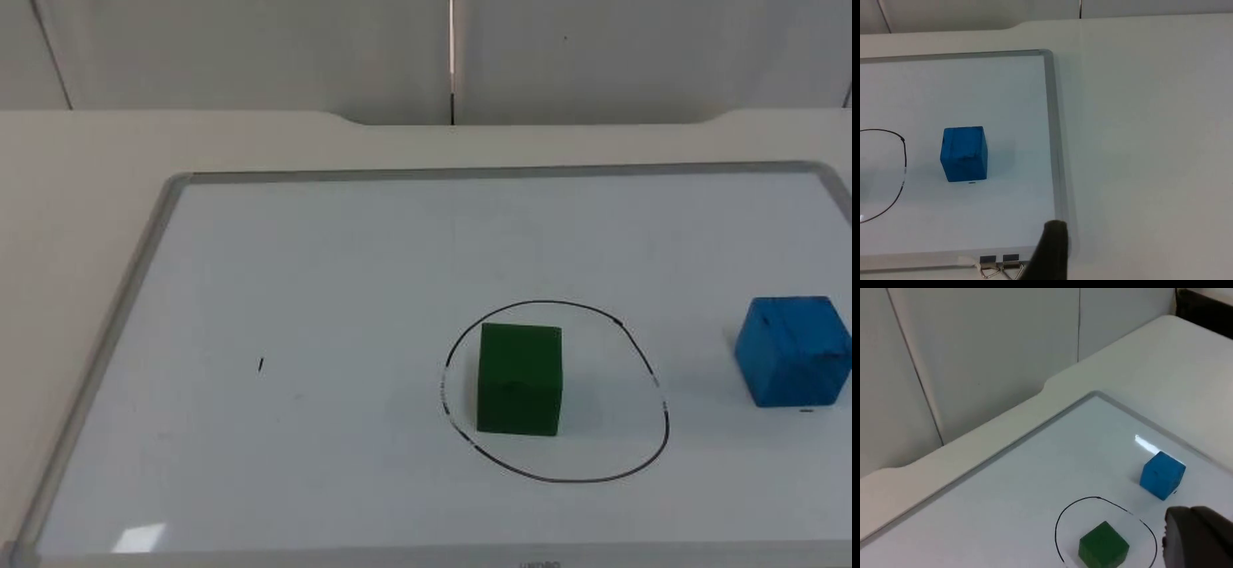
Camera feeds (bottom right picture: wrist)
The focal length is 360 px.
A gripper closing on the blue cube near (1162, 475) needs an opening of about 6 centimeters.
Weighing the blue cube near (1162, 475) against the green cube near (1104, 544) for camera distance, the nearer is the green cube.
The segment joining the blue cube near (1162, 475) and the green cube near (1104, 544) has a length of 16 centimeters.
